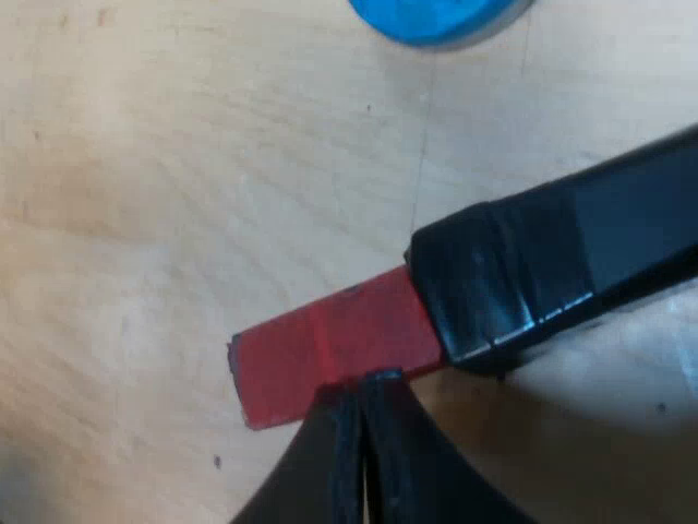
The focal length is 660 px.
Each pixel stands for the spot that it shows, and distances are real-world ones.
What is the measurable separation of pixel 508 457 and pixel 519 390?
1.4 centimetres

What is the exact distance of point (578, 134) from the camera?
12.7 cm

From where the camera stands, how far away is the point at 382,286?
120 mm

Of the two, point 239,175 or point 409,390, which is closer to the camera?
point 409,390

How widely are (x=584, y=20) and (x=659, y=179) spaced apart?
0.049 m

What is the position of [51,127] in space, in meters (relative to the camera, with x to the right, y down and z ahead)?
(-0.105, -0.050, 0.230)

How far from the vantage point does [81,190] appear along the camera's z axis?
0.217m

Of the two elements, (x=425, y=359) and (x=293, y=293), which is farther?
(x=293, y=293)

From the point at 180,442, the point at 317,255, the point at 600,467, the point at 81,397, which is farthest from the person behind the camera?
the point at 81,397

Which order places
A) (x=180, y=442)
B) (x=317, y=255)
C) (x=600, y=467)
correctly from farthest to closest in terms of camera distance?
(x=180, y=442)
(x=317, y=255)
(x=600, y=467)

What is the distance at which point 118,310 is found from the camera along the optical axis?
0.202 metres

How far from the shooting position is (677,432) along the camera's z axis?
115mm

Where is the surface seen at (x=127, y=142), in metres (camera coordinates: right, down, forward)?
(-0.071, -0.040, 0.206)

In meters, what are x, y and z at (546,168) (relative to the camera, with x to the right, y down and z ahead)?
(0.037, -0.021, 0.130)

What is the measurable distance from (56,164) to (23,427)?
0.293ft

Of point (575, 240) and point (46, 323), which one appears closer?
point (575, 240)

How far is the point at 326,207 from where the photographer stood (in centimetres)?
16.0

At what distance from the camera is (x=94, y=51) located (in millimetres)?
219

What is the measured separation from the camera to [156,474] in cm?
18.8

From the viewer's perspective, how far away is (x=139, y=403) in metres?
0.194

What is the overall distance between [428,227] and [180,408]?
0.104m

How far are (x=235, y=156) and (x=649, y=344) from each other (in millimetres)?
113

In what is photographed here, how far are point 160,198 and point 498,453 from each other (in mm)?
120
